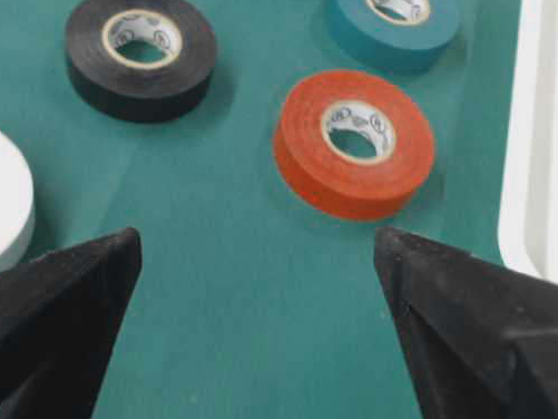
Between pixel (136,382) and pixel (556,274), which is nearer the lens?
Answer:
Pixel (136,382)
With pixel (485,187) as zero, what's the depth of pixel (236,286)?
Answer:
Approx. -6.1 centimeters
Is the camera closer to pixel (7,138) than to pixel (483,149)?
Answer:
Yes
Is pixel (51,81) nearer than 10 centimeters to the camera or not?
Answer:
No
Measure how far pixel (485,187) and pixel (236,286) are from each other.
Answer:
Approx. 14.1 centimeters
